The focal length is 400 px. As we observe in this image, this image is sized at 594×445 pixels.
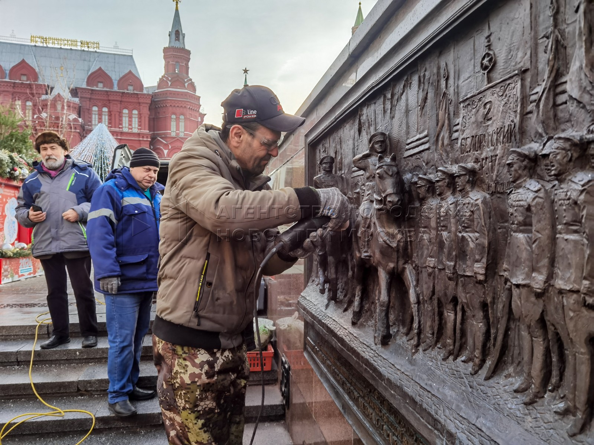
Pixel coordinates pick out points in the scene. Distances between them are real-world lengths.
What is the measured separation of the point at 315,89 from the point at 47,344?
461 cm

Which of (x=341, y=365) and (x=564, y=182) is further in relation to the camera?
(x=341, y=365)

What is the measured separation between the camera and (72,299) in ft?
25.1

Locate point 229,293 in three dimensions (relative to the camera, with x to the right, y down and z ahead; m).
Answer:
(-0.34, 0.36, 2.05)

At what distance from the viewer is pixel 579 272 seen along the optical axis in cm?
110

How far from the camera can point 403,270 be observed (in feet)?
6.75

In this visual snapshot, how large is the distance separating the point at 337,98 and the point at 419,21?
51.1 inches

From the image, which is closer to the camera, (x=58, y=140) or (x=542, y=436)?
(x=542, y=436)

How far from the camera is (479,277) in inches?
58.3

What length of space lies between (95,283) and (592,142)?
4867 mm

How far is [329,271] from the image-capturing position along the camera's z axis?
3.18 meters

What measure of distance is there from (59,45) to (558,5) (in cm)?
4466

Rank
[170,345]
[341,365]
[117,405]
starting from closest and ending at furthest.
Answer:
[170,345]
[341,365]
[117,405]

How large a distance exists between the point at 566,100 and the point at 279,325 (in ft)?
15.3

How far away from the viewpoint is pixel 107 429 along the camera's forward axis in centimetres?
434

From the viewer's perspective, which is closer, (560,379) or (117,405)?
(560,379)

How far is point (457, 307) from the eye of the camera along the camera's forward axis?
5.46ft

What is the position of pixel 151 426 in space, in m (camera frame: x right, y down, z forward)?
(-1.59, 2.23, 4.42)

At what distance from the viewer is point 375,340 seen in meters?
2.18

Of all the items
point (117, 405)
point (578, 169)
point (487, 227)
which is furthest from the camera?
point (117, 405)

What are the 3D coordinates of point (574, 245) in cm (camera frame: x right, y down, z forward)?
(76, 6, 112)

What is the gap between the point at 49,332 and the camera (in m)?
5.75

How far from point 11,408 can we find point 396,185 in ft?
16.6
